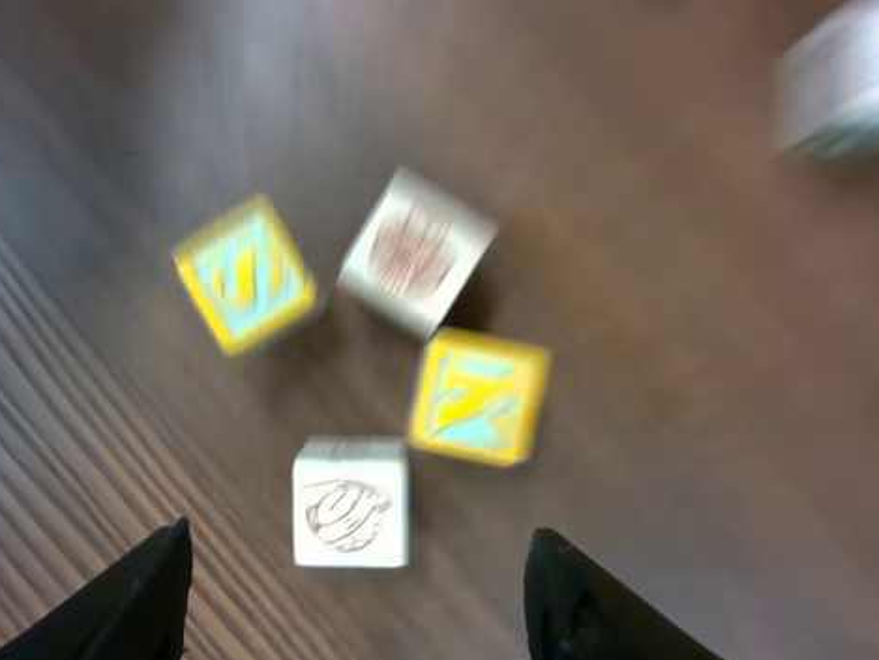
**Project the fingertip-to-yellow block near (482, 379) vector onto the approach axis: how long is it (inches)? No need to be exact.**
3 in

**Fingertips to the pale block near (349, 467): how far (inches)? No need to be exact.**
3 in

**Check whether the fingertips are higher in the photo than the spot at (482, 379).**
No

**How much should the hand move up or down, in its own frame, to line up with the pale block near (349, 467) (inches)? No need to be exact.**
1 in down

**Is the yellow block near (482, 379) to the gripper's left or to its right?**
Right

